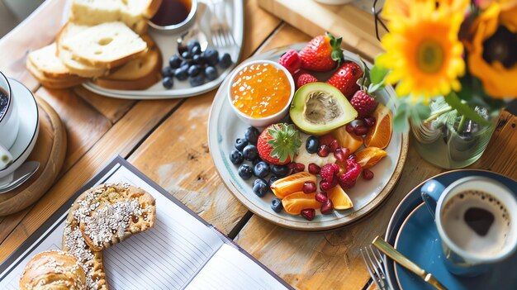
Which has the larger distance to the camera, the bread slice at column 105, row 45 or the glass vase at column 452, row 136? The bread slice.
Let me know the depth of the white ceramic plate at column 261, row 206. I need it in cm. 96.6 centimetres.
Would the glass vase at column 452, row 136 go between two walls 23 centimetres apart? Yes.
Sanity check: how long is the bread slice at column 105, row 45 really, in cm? 12.0 centimetres.
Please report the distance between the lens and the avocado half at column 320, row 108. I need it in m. 0.989 metres.
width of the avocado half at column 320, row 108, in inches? 2.6 inches.
